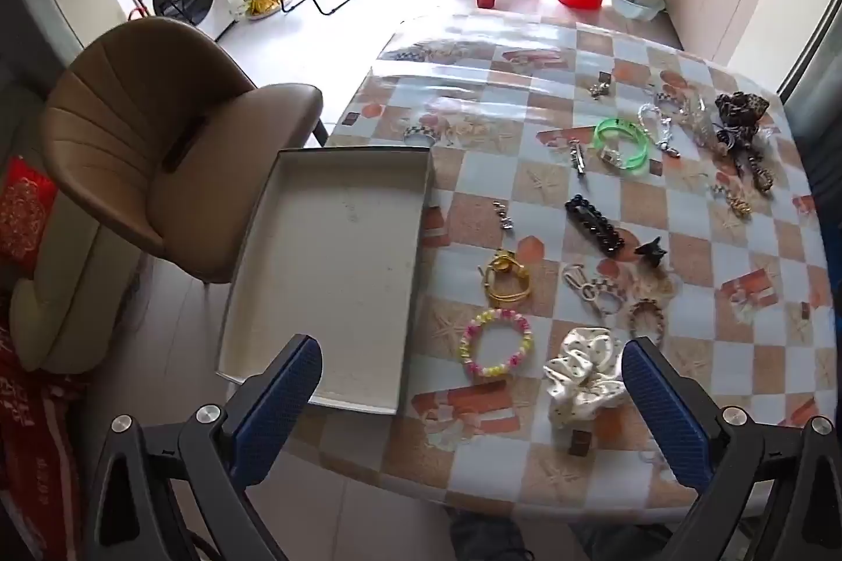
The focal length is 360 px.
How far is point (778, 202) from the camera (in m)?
0.40
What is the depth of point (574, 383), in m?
0.29
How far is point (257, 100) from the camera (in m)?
0.70
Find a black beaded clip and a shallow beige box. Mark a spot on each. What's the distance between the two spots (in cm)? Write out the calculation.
Black beaded clip: pixel (586, 216), depth ≈ 39.4 cm
Shallow beige box: pixel (327, 258), depth ≈ 38.4 cm
Gap across the image ≈ 29.7 cm
Depth gap = 39.4 - 38.4 = 1.0 cm
Distance = sqrt(gap across the image^2 + depth gap^2) = sqrt(29.7^2 + 1.0^2) = 29.7 cm
